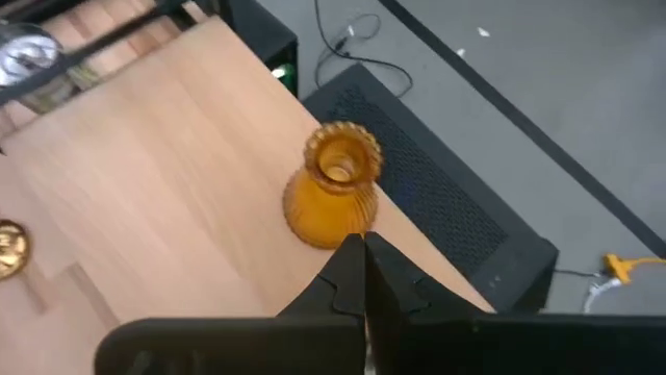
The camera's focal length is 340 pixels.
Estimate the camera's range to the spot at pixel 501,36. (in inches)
61.4 in
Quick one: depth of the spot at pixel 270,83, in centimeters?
28.0 cm
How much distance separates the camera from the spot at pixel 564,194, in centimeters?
133.6 cm
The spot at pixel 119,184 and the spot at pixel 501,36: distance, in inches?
69.6 in
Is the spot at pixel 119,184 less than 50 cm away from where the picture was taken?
yes
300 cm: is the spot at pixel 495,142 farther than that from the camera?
no
